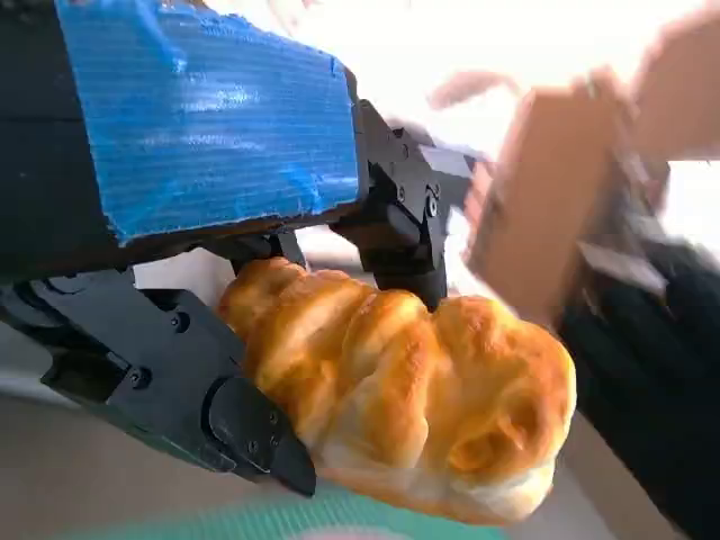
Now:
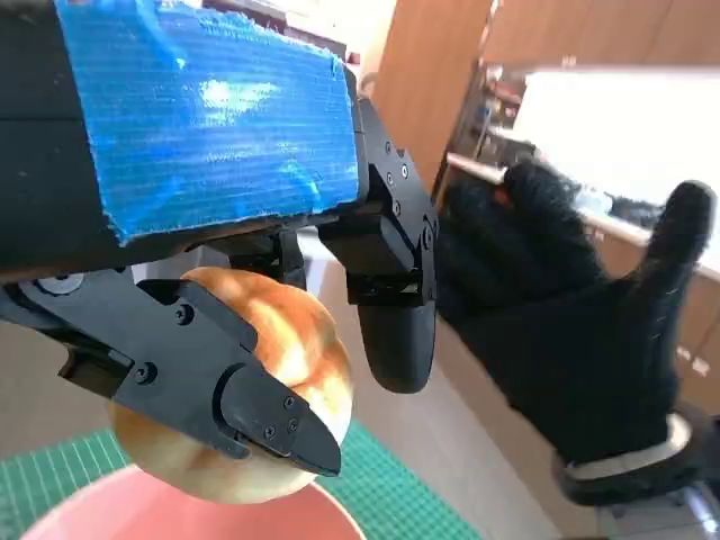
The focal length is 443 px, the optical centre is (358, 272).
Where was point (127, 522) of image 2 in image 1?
out of view
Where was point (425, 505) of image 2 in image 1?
out of view
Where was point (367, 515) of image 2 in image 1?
out of view
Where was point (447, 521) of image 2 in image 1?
out of view
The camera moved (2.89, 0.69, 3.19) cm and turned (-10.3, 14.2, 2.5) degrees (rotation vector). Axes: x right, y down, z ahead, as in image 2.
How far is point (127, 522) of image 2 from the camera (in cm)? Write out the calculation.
Same point in image 1: out of view, so can't triangulate
Depth ≈ 26.5 cm
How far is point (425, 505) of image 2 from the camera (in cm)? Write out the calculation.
Same point in image 1: out of view, so can't triangulate
Depth ≈ 42.7 cm
